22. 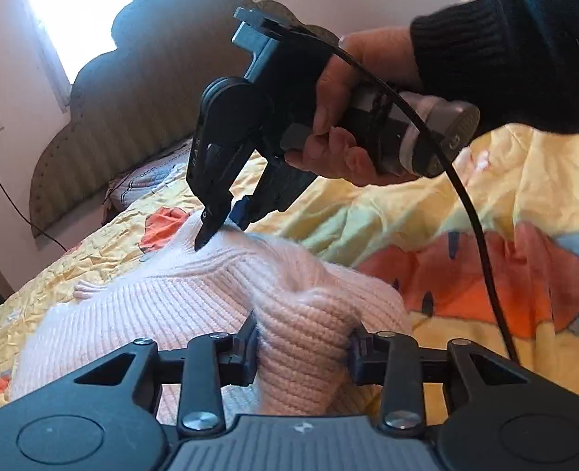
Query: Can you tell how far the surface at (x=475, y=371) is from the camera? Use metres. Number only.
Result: 0.07
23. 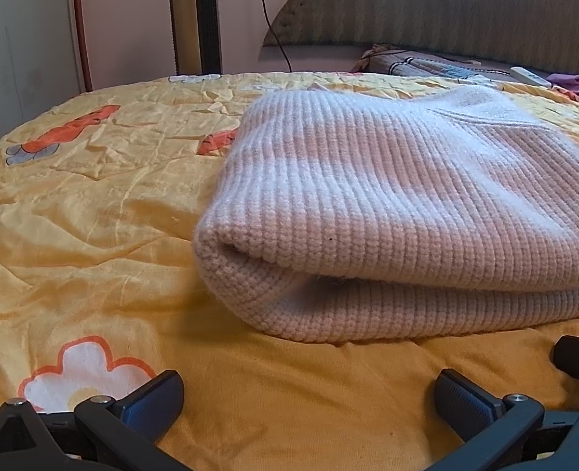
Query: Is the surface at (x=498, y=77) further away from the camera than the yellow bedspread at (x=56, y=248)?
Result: yes
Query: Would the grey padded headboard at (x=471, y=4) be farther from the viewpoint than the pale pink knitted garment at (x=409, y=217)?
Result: yes
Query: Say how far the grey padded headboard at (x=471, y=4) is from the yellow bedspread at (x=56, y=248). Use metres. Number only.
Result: 1.64
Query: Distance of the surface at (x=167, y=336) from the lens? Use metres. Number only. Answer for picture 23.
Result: 0.16
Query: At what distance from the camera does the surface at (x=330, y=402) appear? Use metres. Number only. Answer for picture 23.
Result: 0.13
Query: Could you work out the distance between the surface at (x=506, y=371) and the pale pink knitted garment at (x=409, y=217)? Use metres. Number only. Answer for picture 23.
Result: 0.08
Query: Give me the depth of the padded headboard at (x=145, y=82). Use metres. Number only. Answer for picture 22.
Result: 1.35
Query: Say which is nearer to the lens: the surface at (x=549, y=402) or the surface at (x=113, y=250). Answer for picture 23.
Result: surface at (x=549, y=402)
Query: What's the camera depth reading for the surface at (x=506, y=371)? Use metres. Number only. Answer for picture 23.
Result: 0.14
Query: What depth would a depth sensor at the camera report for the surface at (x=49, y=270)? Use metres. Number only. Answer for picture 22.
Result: 0.60
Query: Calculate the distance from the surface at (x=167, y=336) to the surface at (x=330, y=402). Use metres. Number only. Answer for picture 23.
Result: 0.08
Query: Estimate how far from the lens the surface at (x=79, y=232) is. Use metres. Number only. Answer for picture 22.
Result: 1.28
